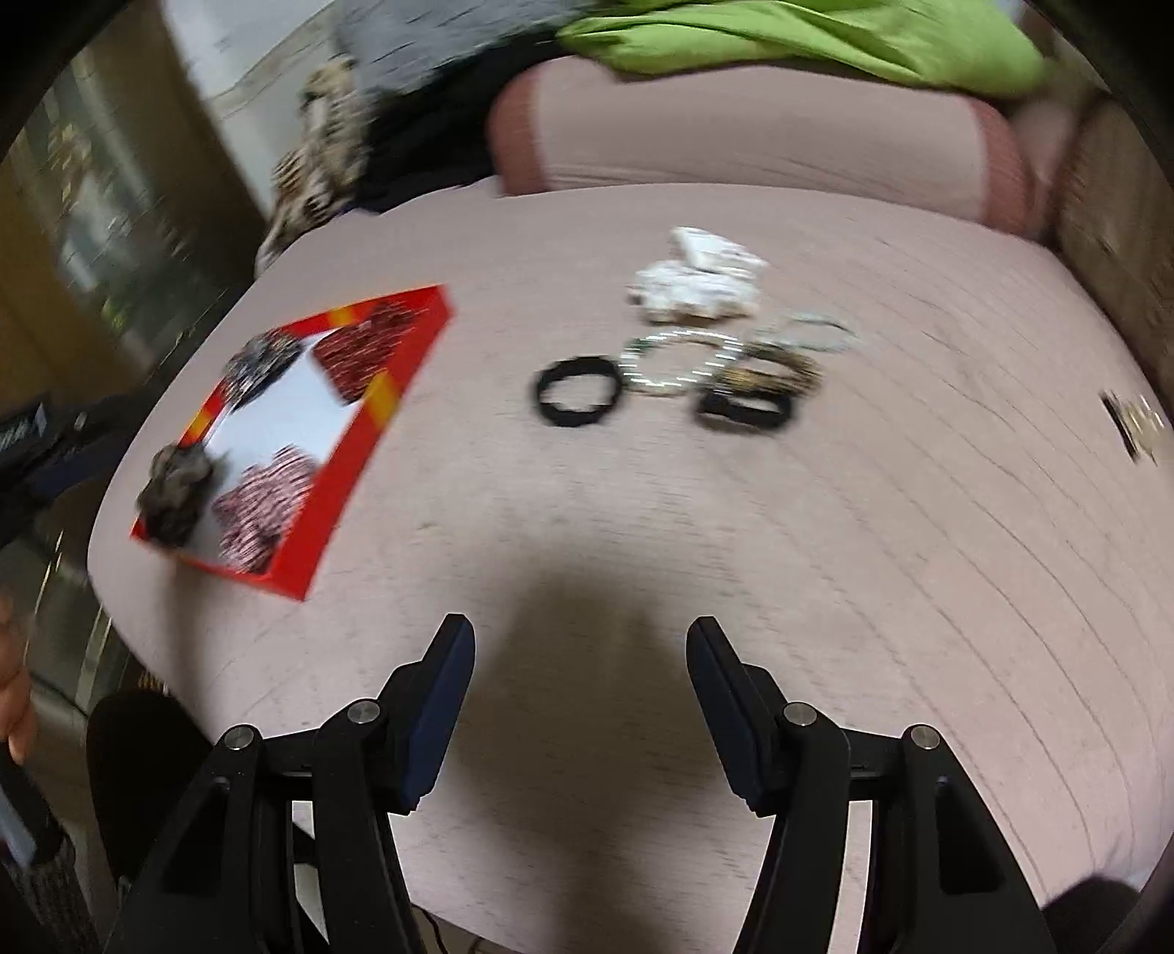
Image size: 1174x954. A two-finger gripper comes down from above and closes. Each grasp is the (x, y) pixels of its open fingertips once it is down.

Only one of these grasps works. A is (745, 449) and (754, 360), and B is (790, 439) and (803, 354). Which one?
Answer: A

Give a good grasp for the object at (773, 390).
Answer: [[742, 438], [751, 367]]

